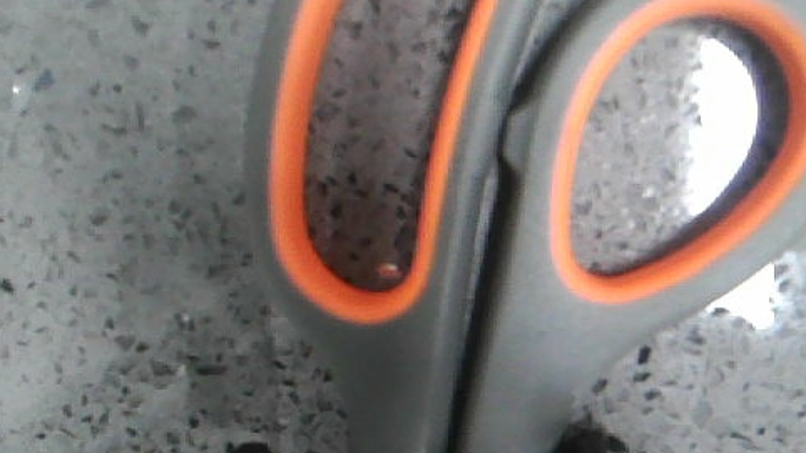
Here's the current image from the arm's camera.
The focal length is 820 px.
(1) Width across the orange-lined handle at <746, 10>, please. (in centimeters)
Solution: Probably around 3.1 cm.
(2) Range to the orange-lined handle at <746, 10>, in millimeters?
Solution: About 109 mm from the camera.
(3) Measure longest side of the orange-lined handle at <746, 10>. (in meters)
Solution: It's 0.045 m long.
